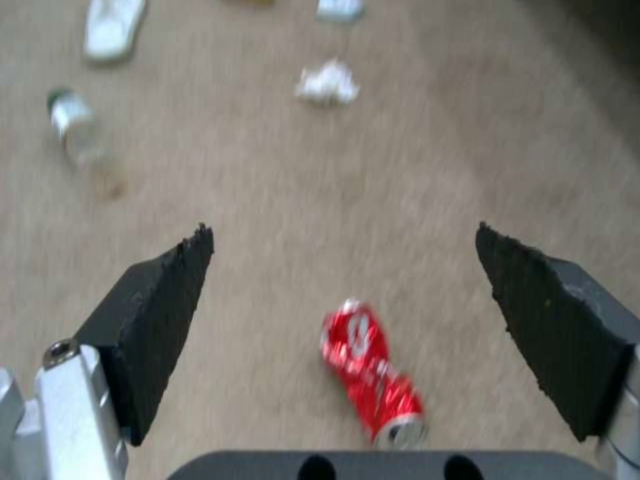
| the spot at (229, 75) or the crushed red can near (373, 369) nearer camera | the crushed red can near (373, 369) |
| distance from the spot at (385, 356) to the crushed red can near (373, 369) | 0.8 inches |
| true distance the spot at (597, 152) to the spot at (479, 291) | 14.7 inches |
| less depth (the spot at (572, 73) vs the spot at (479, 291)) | the spot at (479, 291) |
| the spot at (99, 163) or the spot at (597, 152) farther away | the spot at (597, 152) |
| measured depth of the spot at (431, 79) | 26.1 inches |
